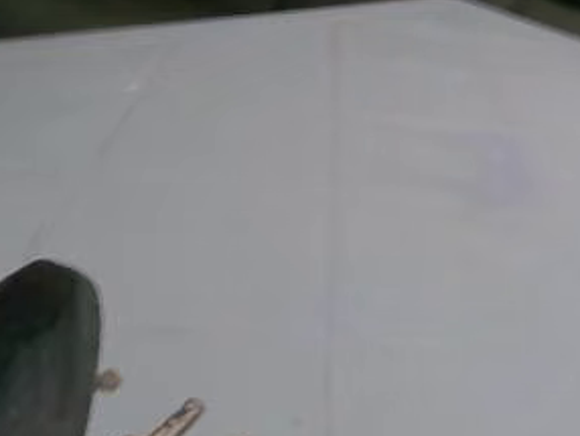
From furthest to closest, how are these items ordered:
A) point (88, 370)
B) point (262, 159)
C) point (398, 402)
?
point (262, 159)
point (398, 402)
point (88, 370)

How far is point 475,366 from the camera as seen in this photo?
28.1cm

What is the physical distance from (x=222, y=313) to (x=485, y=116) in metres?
0.29

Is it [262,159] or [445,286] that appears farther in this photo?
[262,159]

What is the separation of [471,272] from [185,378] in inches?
5.56

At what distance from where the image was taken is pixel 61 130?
39.0cm

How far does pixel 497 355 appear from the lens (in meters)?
0.29

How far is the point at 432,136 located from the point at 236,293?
21.1cm

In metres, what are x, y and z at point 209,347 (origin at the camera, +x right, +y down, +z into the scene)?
(-0.026, 0.042, 0.266)

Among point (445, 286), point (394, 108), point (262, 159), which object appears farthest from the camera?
point (394, 108)

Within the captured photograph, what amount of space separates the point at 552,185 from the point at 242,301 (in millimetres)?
217

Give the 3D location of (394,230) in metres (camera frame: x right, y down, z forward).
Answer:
(0.046, 0.006, 0.360)

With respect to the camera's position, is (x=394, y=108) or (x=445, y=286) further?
(x=394, y=108)

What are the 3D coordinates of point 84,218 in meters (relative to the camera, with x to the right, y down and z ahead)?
(-0.080, 0.000, 0.324)

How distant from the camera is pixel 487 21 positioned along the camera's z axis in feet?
2.73

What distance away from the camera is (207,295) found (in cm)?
29.2

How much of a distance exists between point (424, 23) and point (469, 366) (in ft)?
1.84

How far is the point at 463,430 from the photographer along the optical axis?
25.2cm

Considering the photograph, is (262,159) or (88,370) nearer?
(88,370)

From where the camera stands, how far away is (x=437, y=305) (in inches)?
12.31

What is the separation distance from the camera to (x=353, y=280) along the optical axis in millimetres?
317

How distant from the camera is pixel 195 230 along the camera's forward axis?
0.33 meters

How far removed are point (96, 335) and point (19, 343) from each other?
29 mm
